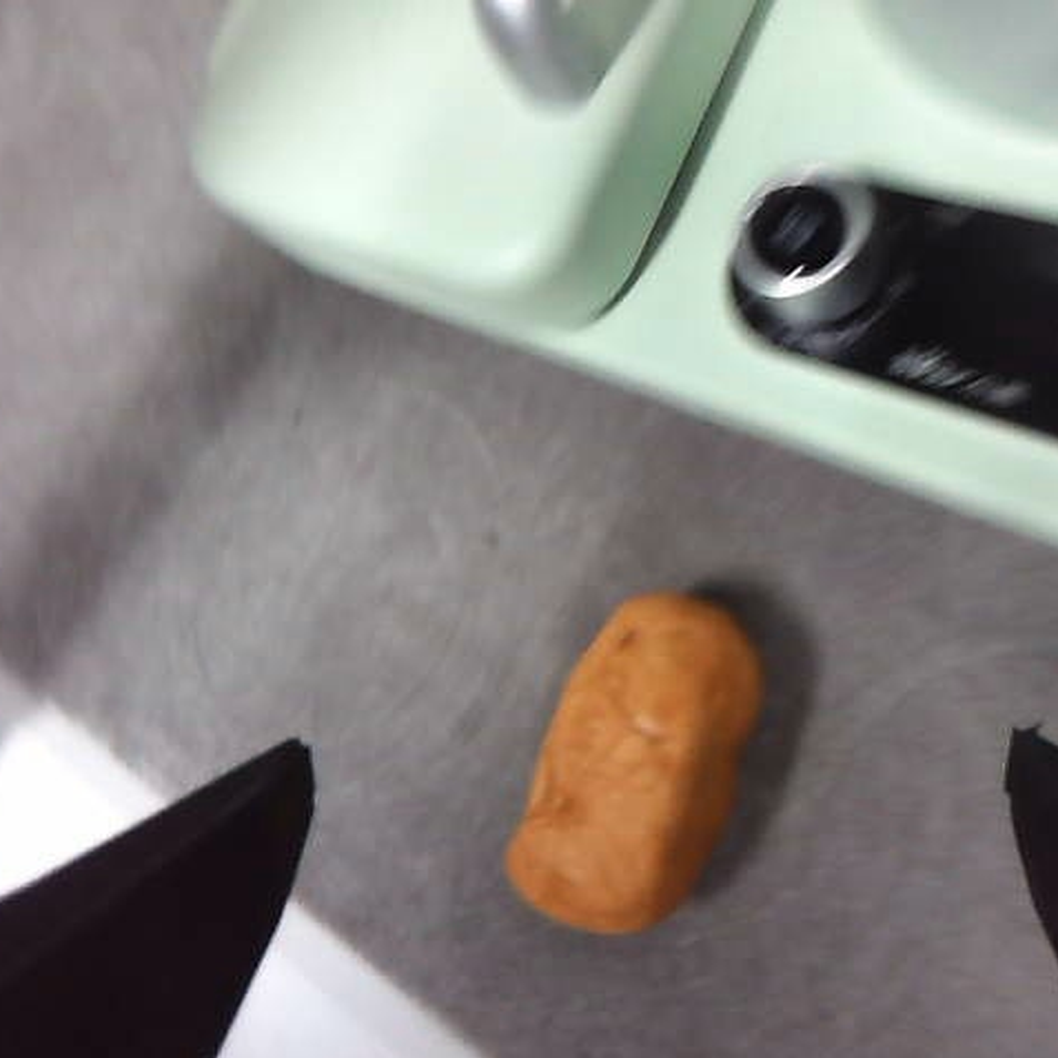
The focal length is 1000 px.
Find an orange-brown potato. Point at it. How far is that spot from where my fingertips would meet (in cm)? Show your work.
Where the fingertips would meet: at (666, 769), depth: about 12.3 cm
Orange-brown potato: at (653, 721), depth: about 25.6 cm
Forward = object depth - fingertip depth = 25.6 - 12.3 = 13.3 cm
Right of the fingertips: about -0.2 cm
Down from the fingertips: about 2.0 cm
Straight-line distance = sqrt(forward^2 + right^2 + down^2) = sqrt(13.3^2 + (-0.2)^2 + 2.0^2) = 13.5 cm
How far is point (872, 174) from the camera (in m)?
0.258
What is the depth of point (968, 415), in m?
0.232
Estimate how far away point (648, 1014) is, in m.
0.285
